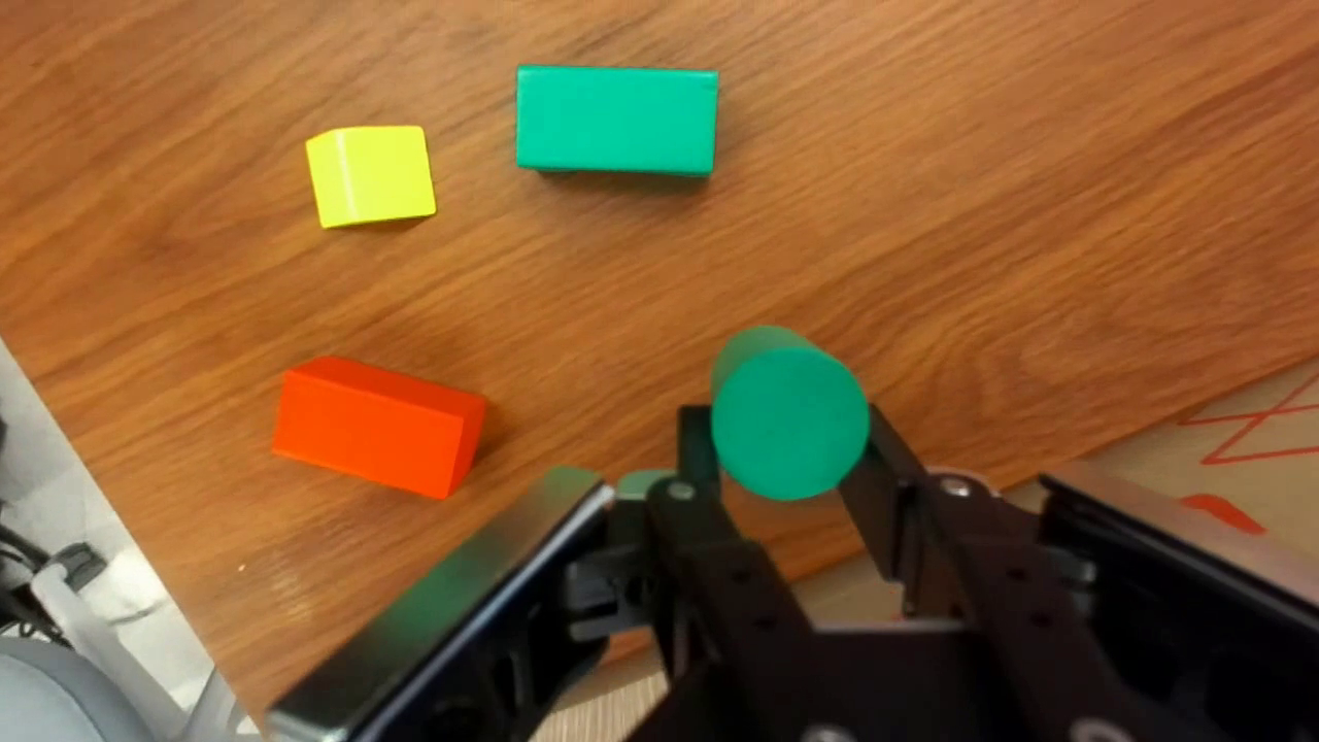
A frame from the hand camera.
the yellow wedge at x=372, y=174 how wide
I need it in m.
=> Around 0.039 metres.
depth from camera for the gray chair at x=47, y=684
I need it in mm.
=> Around 710 millimetres.
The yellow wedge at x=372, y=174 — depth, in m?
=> Around 0.243 metres.
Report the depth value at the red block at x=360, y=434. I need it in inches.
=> Around 9.5 inches.
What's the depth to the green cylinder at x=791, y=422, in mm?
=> Around 148 millimetres.
